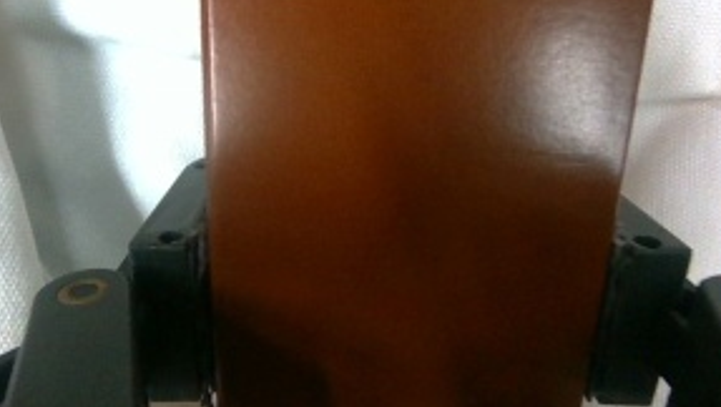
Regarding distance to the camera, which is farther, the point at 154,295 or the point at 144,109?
the point at 144,109

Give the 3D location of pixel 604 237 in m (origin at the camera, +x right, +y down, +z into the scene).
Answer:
(0.031, 0.004, 0.072)

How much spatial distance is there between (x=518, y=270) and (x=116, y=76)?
95 mm

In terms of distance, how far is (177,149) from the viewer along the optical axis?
12.5 centimetres

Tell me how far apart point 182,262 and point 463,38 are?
0.152ft

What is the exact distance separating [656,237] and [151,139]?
0.102 m

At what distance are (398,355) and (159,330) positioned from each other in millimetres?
33

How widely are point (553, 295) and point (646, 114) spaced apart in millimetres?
74

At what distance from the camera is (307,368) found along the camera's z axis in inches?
3.00

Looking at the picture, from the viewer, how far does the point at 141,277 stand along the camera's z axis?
2.91 inches

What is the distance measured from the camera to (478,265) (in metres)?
0.072

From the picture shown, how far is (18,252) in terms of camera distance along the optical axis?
0.320 ft

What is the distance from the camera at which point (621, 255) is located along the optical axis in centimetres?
7.6

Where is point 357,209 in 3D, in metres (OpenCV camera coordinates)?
(0.000, 0.001, 0.070)

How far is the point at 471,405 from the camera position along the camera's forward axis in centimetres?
7.8

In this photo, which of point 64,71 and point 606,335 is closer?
point 606,335

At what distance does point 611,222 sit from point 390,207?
0.028m

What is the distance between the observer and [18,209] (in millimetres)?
98

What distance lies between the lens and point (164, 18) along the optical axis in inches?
4.25

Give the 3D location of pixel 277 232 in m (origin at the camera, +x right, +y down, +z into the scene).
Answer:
(-0.011, 0.004, 0.071)

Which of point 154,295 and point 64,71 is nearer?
point 154,295
